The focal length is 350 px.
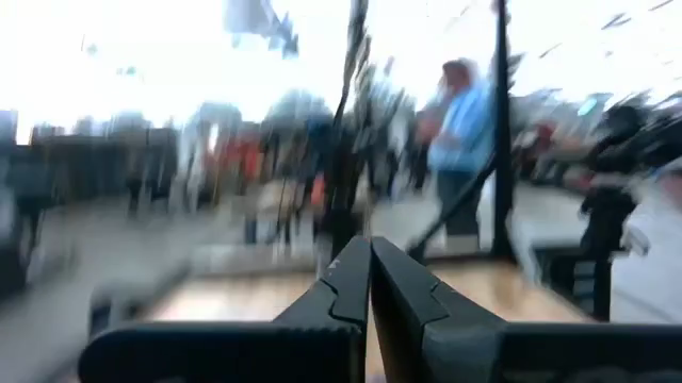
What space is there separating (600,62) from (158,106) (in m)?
4.381

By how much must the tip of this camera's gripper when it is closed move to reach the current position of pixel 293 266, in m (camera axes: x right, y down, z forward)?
(-0.142, 0.169, 0.801)

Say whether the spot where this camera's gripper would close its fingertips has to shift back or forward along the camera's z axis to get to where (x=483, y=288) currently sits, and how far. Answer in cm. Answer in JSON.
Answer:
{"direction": "forward", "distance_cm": 57.0}

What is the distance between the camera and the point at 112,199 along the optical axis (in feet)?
13.698

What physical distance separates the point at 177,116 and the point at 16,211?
1860mm

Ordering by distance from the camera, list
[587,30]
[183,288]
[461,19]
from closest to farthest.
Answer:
[183,288]
[461,19]
[587,30]

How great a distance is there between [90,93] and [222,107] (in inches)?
60.68

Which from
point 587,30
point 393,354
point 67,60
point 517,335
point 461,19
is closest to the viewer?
point 517,335

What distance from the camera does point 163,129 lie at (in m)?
4.043

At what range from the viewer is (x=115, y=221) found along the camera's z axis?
4222 mm

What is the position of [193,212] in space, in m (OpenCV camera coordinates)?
(-1.824, 0.206, 4.179)

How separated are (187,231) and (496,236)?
401.6 cm

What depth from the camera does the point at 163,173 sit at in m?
4.141

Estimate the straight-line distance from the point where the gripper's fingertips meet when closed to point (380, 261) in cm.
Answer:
2.3

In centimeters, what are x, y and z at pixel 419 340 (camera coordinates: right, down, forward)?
(1.4, 2.6, 6.1)

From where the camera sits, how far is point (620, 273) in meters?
2.501

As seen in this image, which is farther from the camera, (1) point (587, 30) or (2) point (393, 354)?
(1) point (587, 30)

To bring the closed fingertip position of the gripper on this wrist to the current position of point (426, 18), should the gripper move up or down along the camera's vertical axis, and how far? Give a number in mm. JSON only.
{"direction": "up", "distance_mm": 1288}

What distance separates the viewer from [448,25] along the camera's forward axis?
8.010 feet

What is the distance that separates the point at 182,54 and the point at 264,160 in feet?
5.019

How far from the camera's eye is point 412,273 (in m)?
0.078

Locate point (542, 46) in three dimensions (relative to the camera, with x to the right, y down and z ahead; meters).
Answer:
(1.597, -1.196, 2.736)

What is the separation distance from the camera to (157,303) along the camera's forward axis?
2.337 ft

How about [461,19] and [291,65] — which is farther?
[291,65]

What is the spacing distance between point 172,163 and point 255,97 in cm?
130.7

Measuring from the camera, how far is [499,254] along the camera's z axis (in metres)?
0.803
